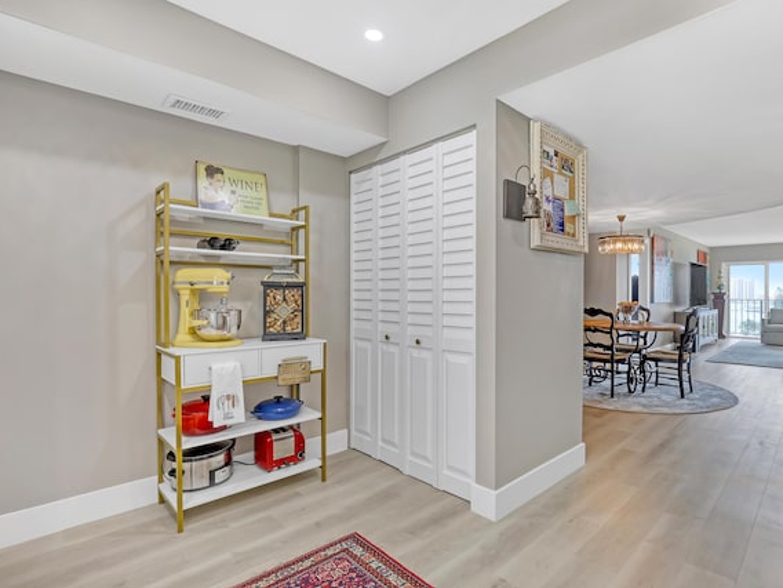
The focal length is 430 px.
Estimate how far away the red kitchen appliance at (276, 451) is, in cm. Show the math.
Edge pixels: (253, 448), (306, 448)
Physical span ≈ 32.1 cm
Span in pixels = 306 - 253 = 53 px
Depth = focal length · physical span / span in pixels = 430 · 32.1 / 53 = 260.4 cm
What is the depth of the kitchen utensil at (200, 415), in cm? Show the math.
Edge pixels: (181, 427), (227, 427)
Physical span ≈ 25.5 cm
Span in pixels = 227 - 181 = 46 px
Depth = focal length · physical span / span in pixels = 430 · 25.5 / 46 = 238.4 cm
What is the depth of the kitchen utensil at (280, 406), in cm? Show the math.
Edge pixels: (253, 408), (301, 408)
Physical span ≈ 29.2 cm
Span in pixels = 301 - 253 = 48 px
Depth = focal length · physical span / span in pixels = 430 · 29.2 / 48 = 261.6 cm
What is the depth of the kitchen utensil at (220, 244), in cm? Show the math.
Edge pixels: (197, 241), (239, 245)
Physical span ≈ 25.6 cm
Span in pixels = √((239 - 197)² + (245 - 241)²) = 42 px
Depth = focal length · physical span / span in pixels = 430 · 25.6 / 42 = 262.1 cm
